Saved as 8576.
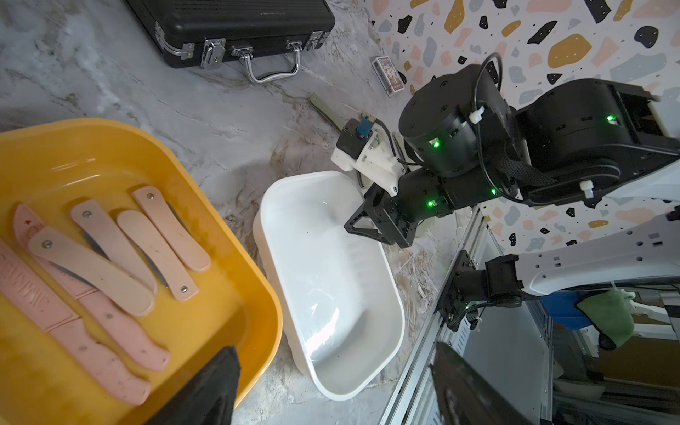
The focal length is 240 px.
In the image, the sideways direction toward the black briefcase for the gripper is left.
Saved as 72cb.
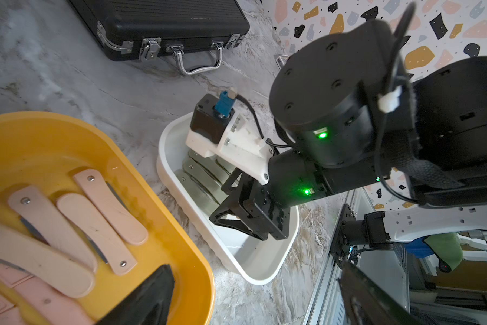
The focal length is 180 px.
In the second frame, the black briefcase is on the left.
